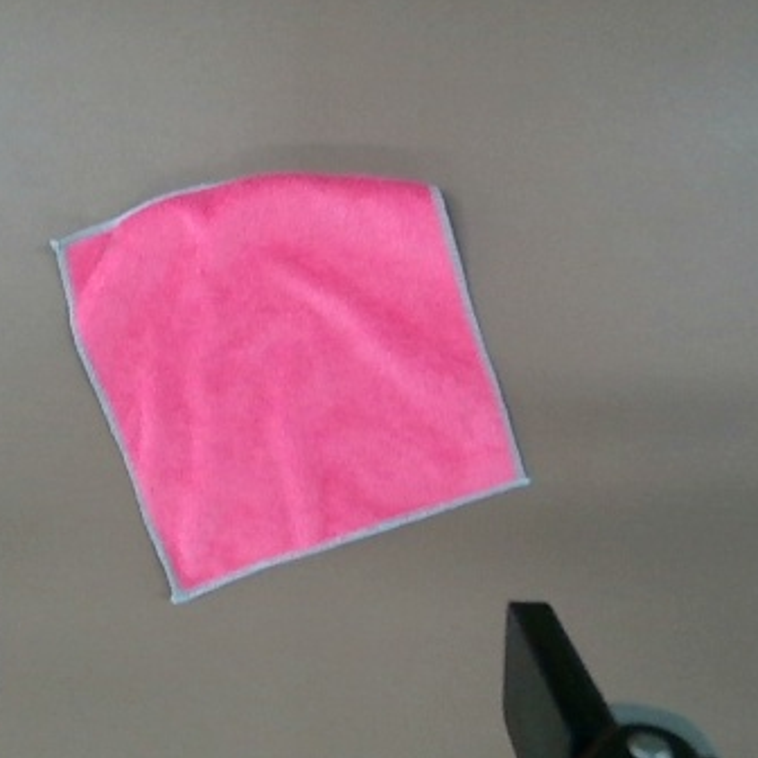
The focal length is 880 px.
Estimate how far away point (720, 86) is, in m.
0.52
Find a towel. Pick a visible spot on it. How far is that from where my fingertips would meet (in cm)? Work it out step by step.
Where the fingertips would meet: pixel (257, 619), depth: about 16.4 cm
Towel: pixel (276, 332), depth: about 53.1 cm
Forward = object depth - fingertip depth = 53.1 - 16.4 = 36.7 cm
Right of the fingertips: about -1.3 cm
Down from the fingertips: about -4.1 cm
Straight-line distance = sqrt(forward^2 + right^2 + down^2) = sqrt(36.7^2 + (-1.3)^2 + (-4.1)^2) = 37.0 cm
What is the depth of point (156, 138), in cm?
52.7
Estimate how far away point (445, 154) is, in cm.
52.2
